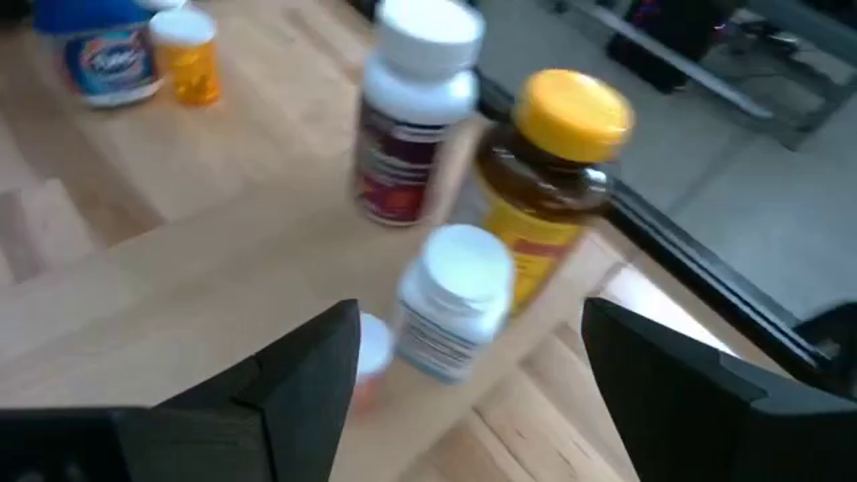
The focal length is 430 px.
Which way, and how far, should the hand shift sideways to be centered on the white cap located at (430, 28)? (in millimetres)
14 mm to the left
Would you say the small white bottle located at (457, 283) is less than 40 mm from the gripper's fingertips?
a) Yes
b) No
b)
